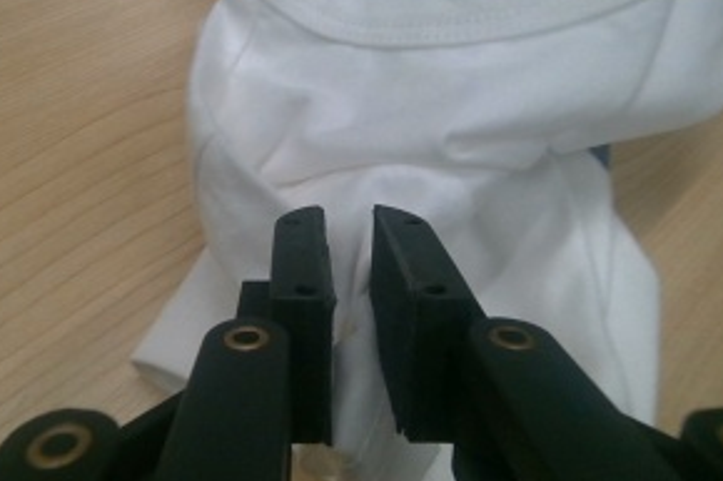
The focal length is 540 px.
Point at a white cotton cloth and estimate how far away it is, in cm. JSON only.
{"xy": [417, 71], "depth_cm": 17.1}
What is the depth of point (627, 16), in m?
0.165
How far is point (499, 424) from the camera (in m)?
0.062
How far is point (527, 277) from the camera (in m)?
0.164
